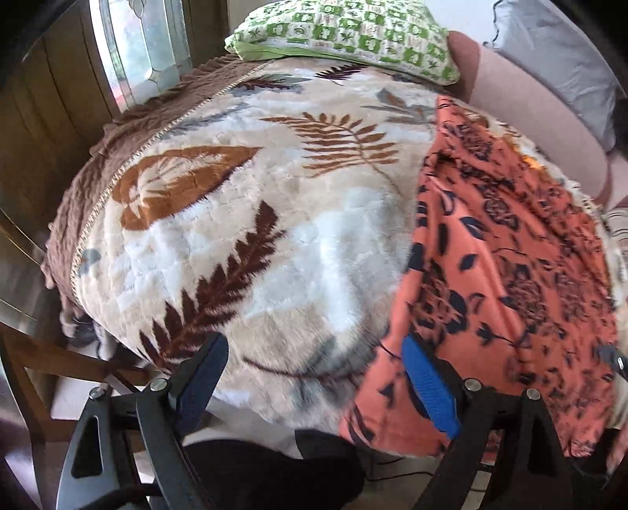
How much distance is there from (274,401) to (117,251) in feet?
0.598

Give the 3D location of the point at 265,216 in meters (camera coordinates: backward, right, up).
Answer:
(-0.182, -0.037, 0.041)

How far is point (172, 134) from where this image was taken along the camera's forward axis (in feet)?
0.721

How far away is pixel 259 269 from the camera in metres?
0.165

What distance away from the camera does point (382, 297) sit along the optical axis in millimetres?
156

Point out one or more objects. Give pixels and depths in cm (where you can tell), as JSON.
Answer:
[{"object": "grey pillow", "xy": [557, 51]}, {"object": "window", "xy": [133, 42]}, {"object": "furry leaf-patterned blanket", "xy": [243, 219], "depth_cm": 18.0}]

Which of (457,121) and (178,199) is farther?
(457,121)

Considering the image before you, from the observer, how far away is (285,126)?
242mm

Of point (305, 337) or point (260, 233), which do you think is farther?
point (260, 233)

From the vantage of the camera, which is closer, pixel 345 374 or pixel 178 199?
pixel 345 374

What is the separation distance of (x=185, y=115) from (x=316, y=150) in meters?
0.195

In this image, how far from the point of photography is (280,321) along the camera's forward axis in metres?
0.154

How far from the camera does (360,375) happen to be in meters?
0.145

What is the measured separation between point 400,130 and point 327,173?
16.0cm

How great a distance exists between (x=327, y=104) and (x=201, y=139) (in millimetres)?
177

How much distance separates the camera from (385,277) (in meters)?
0.160

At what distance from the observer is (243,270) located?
0.164 meters

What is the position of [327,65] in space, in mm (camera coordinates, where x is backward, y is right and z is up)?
(-356, 30, 410)
